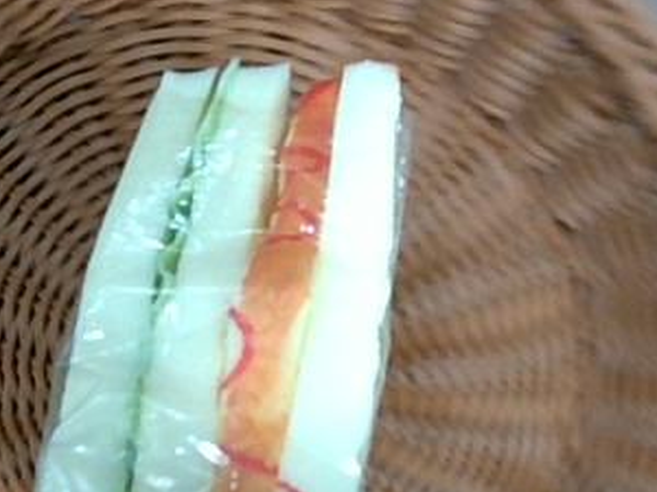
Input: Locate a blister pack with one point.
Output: I don't see the blister pack anywhere in the frame.
Input: basket visible? True or false?
Output: True
Input: Give an estimate of the distance between the spot at pixel (79, 331) and the sandwich at pixel (237, 412). Tell me briefly.
Output: ~2.8 centimeters
